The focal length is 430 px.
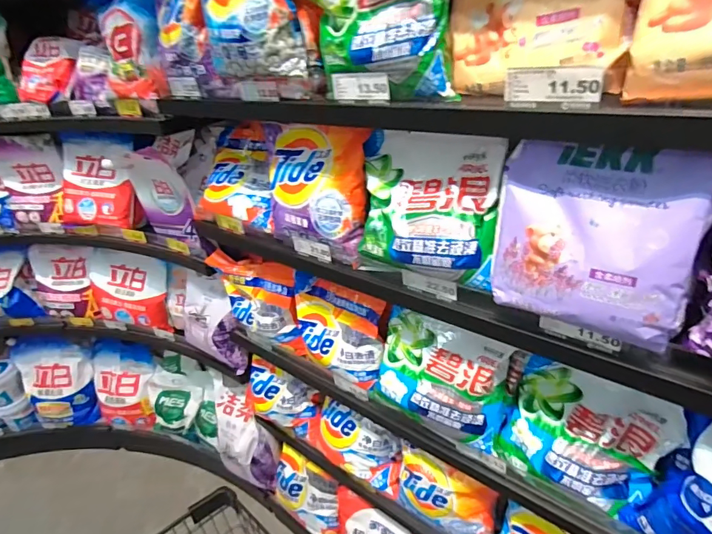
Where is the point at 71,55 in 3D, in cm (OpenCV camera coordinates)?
(-71.2, -53.0, 106.9)

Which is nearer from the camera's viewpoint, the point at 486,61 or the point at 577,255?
the point at 577,255

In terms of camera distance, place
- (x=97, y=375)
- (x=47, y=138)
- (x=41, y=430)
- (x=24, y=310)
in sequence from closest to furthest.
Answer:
1. (x=47, y=138)
2. (x=24, y=310)
3. (x=97, y=375)
4. (x=41, y=430)

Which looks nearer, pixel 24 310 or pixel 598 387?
pixel 598 387

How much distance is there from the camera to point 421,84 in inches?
19.93

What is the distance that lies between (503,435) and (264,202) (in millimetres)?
643

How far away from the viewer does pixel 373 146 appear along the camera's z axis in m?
0.67

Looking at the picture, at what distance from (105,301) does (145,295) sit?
182 mm

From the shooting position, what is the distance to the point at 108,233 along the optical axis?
51.17 inches

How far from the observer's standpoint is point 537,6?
464mm

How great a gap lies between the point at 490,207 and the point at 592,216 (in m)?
0.12

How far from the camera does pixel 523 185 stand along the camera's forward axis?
0.50m

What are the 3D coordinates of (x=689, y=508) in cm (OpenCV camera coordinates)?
(39.5, 28.7, 50.6)

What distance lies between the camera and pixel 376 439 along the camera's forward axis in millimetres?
1004

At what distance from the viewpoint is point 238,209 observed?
91.9cm

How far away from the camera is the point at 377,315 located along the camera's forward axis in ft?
2.71

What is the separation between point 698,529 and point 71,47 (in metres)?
1.52

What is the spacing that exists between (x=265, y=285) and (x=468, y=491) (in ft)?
2.00

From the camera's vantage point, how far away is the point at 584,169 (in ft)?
1.50

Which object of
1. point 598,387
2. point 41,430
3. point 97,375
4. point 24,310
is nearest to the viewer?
point 598,387

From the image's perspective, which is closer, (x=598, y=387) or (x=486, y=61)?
(x=486, y=61)

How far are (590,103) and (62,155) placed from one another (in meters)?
1.42

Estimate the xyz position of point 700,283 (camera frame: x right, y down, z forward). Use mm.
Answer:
(363, 18, 449)
